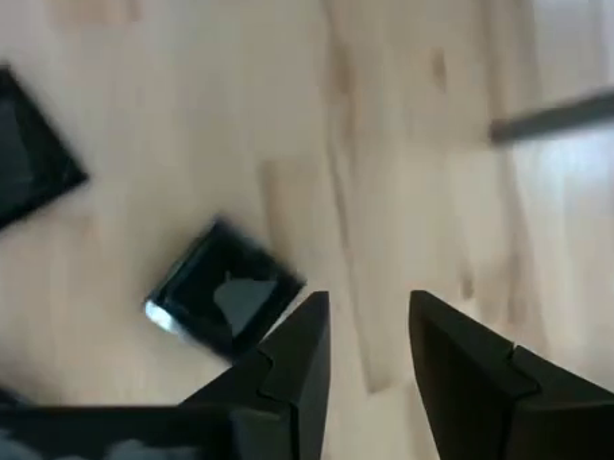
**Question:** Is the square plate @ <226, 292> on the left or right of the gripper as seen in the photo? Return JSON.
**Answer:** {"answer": "left"}

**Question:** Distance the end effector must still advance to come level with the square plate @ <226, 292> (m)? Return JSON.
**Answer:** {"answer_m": 0.119}

